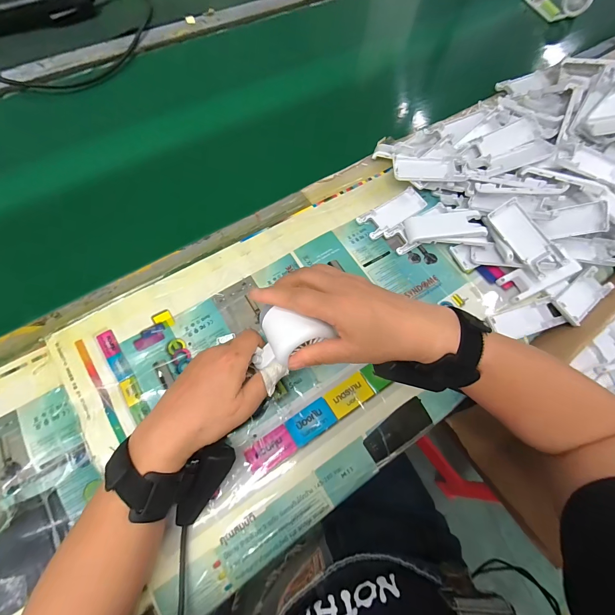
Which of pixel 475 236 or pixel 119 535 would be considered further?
pixel 475 236

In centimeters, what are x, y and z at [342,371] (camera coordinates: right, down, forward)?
(4.2, 7.5, 36.3)

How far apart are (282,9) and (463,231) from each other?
2.000ft

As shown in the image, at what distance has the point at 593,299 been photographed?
1.341 feet

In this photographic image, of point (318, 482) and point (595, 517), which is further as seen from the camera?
point (318, 482)

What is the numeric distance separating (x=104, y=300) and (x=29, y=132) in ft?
1.29

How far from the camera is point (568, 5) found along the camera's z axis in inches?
26.55

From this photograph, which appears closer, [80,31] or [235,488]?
[235,488]

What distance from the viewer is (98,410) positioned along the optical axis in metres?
0.33

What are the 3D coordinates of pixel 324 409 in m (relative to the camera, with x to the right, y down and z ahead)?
(0.019, 0.114, 0.346)

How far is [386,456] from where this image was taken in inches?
13.21

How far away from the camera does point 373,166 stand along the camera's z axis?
478 millimetres

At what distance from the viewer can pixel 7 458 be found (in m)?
0.30

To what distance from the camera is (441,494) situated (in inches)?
41.97

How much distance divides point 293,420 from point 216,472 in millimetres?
94

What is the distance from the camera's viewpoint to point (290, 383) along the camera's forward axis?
1.173 feet

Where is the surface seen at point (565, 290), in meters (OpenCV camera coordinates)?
(0.341, -0.022, 0.406)

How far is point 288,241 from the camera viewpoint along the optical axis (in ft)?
1.37

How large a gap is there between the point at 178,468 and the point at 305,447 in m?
0.13

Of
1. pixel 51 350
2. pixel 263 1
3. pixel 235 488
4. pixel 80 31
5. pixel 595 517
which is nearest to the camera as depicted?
pixel 595 517

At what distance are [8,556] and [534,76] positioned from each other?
1004 millimetres

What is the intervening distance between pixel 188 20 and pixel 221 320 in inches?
23.92

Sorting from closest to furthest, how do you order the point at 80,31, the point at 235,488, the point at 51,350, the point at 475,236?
the point at 235,488 < the point at 51,350 < the point at 475,236 < the point at 80,31
